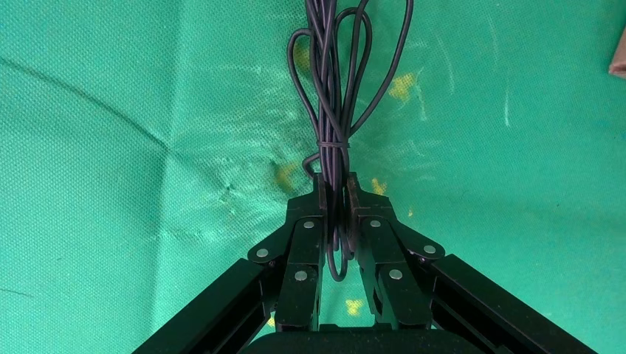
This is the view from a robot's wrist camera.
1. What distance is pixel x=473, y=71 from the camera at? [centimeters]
That's 17.3 cm.
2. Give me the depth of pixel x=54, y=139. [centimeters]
I'd say 14.0 cm.
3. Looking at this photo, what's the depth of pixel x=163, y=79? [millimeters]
It's roughly 143 mm from the lens.
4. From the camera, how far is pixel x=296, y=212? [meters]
0.125 m, roughly.
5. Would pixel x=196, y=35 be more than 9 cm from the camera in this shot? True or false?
true
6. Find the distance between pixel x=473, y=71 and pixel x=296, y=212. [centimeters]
Around 12.7 cm, point to point.
